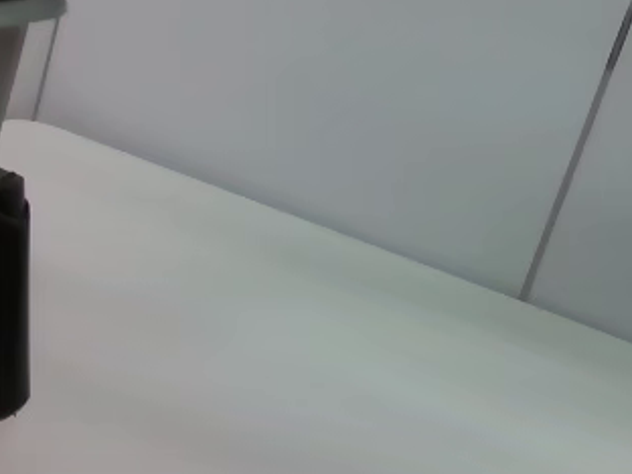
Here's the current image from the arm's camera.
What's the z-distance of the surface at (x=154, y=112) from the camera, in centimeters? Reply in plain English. The distance from the camera to the surface at (x=154, y=112) is 90.9 cm.
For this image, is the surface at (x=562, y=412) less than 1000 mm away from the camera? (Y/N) Y
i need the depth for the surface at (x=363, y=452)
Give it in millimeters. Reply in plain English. Along the camera's viewing axis, the surface at (x=363, y=452) is 564 mm out.
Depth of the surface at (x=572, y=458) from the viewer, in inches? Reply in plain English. The estimated depth of the surface at (x=572, y=458) from the camera is 24.7 in.
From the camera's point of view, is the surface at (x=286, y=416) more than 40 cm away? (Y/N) Y
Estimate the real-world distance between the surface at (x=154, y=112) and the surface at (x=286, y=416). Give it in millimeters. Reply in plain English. Taking depth into account, the surface at (x=154, y=112) and the surface at (x=286, y=416) are 389 mm apart.
